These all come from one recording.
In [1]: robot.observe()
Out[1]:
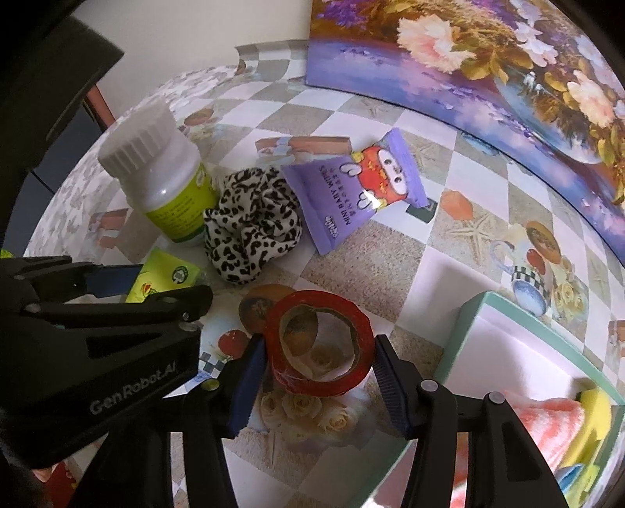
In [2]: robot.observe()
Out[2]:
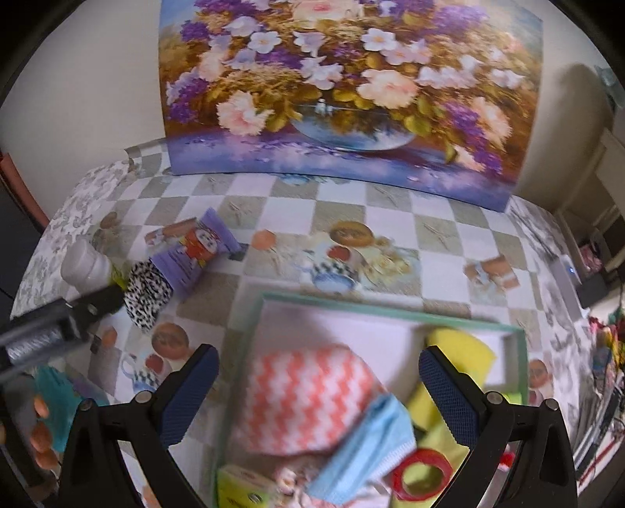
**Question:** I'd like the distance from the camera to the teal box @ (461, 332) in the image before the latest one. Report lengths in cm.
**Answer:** Approx. 11.0 cm

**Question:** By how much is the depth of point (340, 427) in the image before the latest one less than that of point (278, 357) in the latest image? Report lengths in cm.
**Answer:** 3.4 cm

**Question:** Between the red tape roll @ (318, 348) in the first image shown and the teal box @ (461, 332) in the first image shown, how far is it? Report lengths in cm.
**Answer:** Approx. 8.2 cm

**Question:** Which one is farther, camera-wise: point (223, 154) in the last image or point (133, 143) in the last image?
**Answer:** Point (133, 143) in the last image

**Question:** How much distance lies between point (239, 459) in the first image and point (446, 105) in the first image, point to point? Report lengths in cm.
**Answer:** Approx. 36.9 cm

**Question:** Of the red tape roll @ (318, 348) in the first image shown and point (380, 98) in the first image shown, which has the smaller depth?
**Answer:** The red tape roll @ (318, 348) in the first image shown

